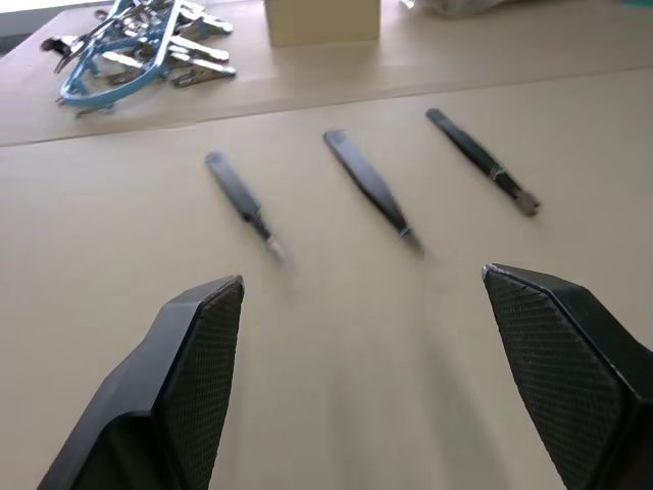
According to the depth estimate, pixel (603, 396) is 6 cm from the camera.
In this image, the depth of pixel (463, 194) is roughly 22 cm.
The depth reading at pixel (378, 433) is 13 cm.
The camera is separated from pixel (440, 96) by 30 cm.
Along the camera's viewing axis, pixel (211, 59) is 36 cm out.
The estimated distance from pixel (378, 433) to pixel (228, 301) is 7 cm.
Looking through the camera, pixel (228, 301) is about 9 cm away.
